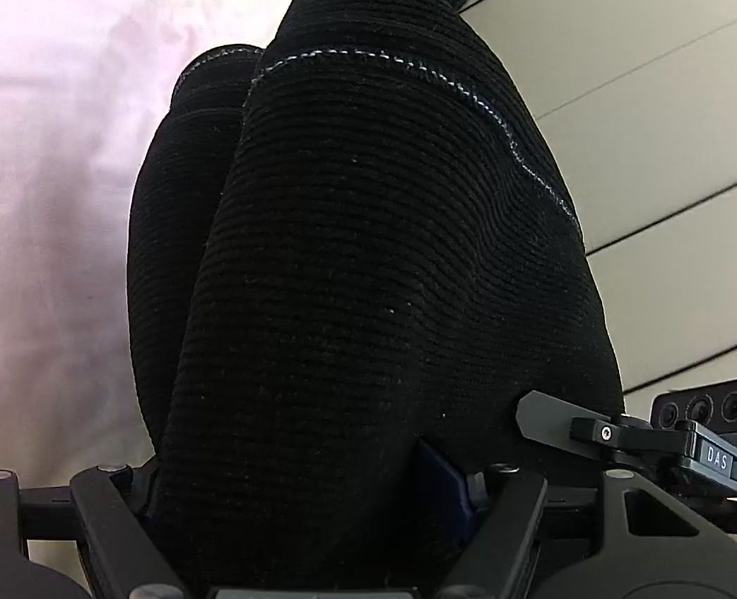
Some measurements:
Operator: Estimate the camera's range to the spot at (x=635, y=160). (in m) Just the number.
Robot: 1.36
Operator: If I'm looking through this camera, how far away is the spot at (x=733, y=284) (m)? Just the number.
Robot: 1.26
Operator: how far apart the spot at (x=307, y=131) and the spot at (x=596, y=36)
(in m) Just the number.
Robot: 1.61
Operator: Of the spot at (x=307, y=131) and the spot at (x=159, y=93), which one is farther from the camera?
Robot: spot at (x=159, y=93)
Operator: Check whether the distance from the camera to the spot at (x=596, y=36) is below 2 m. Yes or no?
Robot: Yes
